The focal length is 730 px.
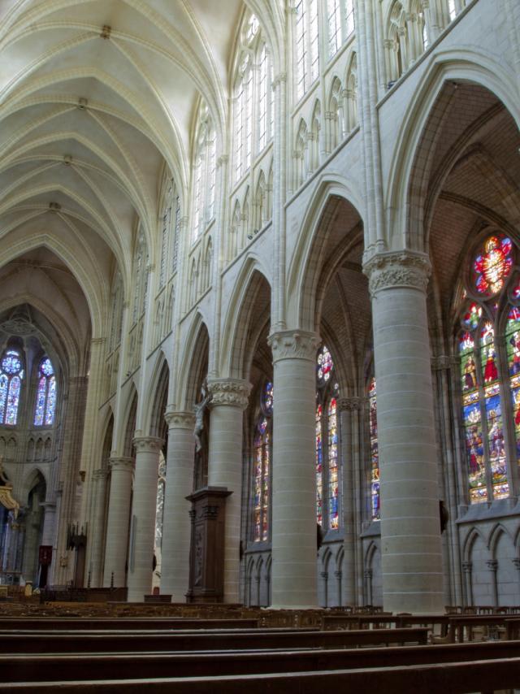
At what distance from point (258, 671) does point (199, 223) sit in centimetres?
2409

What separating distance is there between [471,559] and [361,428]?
6794 mm

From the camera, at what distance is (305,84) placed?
18156 millimetres

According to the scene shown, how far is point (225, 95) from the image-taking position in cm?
2391

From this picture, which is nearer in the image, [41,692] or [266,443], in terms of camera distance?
[41,692]

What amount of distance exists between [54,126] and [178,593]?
19.9 m

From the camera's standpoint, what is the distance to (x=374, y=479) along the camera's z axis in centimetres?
2344

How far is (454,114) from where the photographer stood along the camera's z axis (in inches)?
523

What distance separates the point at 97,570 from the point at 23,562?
1822 cm

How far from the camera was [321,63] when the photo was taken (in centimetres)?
1684

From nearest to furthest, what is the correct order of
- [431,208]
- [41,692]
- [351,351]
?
[41,692] → [431,208] → [351,351]

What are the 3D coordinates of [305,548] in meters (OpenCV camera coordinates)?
(0.92, 4.14, 15.00)

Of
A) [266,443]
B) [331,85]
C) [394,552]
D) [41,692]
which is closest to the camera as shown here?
[41,692]

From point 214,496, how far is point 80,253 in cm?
2378

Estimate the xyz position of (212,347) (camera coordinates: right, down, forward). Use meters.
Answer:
(-1.37, 0.01, 21.16)

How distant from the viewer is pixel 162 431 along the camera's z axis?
29.1 m

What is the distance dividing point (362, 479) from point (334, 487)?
218 centimetres

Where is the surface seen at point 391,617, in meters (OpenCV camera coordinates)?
(1.32, 2.72, 7.38)

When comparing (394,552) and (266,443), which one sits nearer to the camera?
(394,552)

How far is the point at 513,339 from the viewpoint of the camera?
1867 cm

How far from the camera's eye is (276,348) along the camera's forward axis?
53.9 feet

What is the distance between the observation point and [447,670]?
235 cm

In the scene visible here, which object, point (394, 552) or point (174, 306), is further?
point (174, 306)
